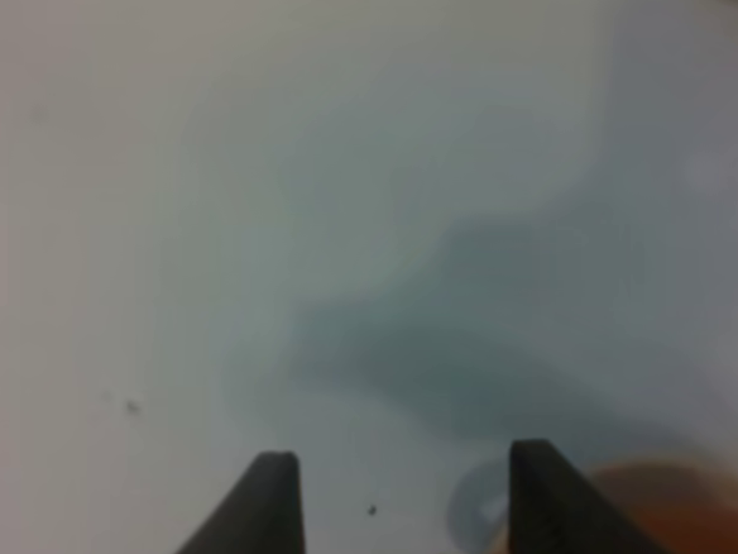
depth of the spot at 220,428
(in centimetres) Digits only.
22.4
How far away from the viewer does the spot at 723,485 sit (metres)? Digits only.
0.223
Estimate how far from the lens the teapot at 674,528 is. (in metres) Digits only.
0.218
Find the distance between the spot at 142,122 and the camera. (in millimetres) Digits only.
243
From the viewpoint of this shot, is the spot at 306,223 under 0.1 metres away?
No.
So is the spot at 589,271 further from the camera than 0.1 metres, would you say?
Yes.
